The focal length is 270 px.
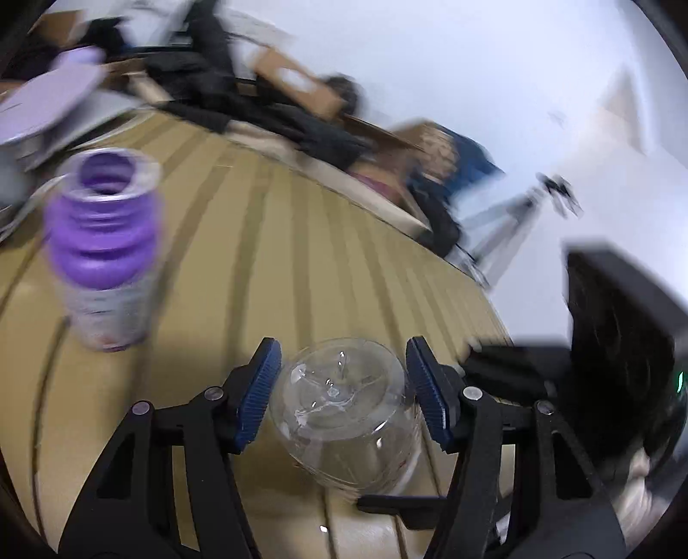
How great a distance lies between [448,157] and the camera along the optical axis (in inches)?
32.86

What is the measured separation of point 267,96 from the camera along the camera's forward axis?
0.477 metres

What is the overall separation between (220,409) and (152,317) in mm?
109

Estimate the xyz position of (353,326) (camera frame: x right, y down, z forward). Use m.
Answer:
(0.011, 0.050, 0.256)

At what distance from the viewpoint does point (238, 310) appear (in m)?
0.187

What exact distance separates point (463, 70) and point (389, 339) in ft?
3.404

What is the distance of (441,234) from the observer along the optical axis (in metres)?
0.581

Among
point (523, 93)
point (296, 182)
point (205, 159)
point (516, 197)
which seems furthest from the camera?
point (516, 197)

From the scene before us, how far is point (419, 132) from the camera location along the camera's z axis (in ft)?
2.119

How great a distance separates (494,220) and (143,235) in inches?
54.44

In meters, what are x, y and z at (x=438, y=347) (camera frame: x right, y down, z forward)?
(0.129, 0.097, 0.328)

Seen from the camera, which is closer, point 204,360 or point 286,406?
point 286,406

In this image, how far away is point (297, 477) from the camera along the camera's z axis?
127mm

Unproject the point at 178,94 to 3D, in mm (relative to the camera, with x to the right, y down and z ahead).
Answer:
(-326, -360, 357)

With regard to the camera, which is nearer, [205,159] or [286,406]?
[286,406]

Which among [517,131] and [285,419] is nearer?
[285,419]

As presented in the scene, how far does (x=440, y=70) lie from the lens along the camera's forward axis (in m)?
0.704

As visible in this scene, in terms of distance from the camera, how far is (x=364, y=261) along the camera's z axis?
357mm

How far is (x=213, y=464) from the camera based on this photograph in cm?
4.7

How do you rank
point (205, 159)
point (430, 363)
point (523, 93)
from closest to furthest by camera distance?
1. point (430, 363)
2. point (205, 159)
3. point (523, 93)

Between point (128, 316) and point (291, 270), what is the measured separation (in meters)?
0.170

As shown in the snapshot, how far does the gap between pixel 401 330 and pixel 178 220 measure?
0.265 m

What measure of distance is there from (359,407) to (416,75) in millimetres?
1019
